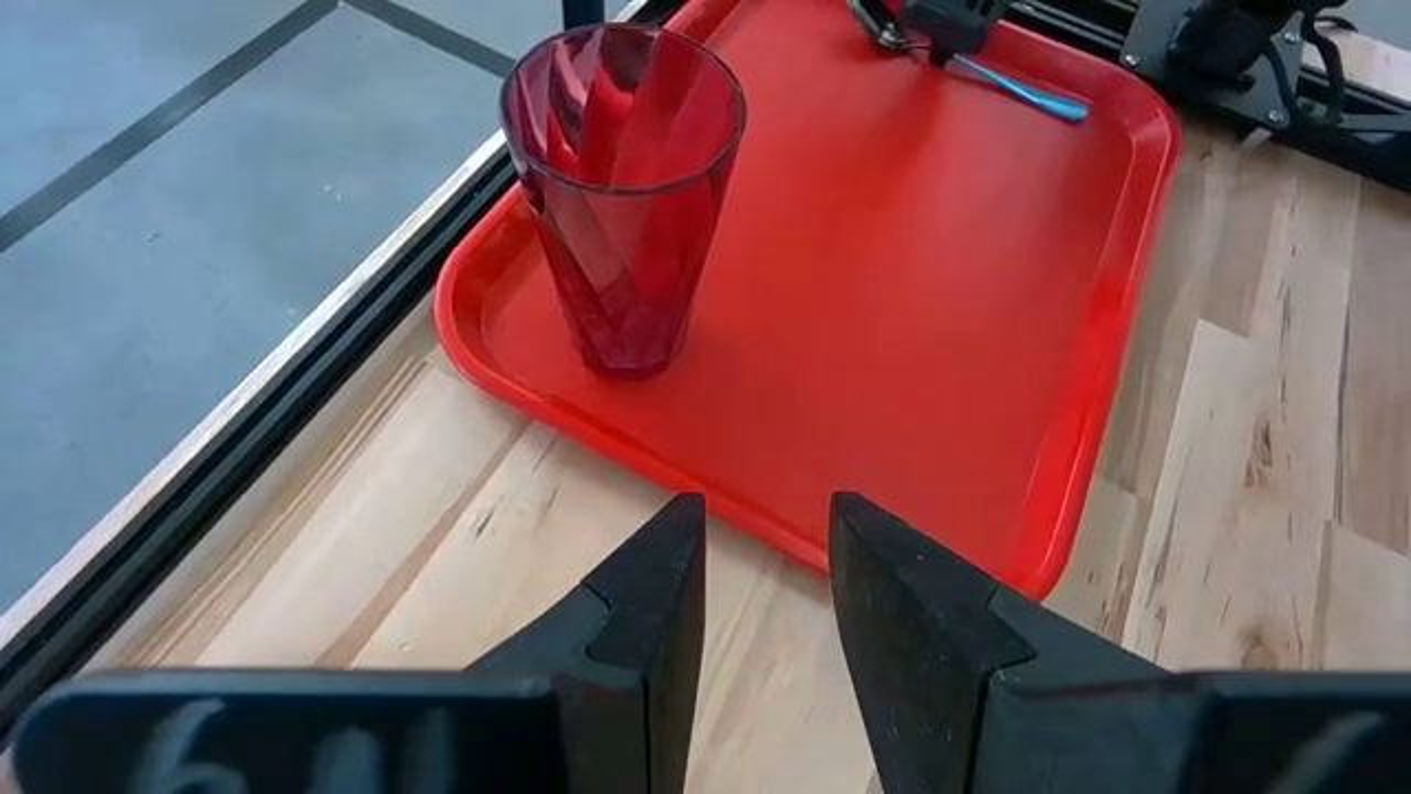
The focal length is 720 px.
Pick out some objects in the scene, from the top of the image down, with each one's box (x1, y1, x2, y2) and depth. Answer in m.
red tray: [434, 0, 1180, 598]; 0.437 m
red plastic cup: [500, 24, 745, 377]; 0.316 m
blue handled utensil: [952, 55, 1089, 124]; 0.524 m

